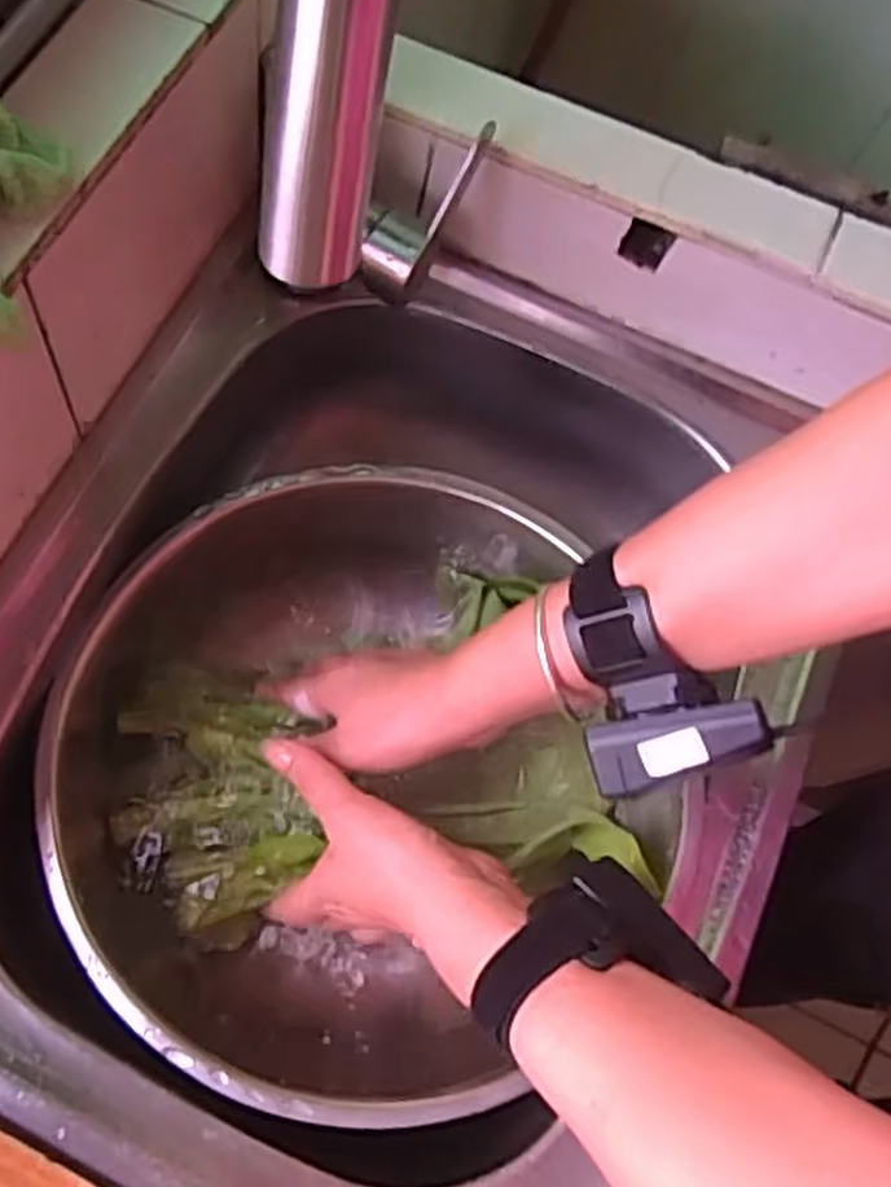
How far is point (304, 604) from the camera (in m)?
0.47
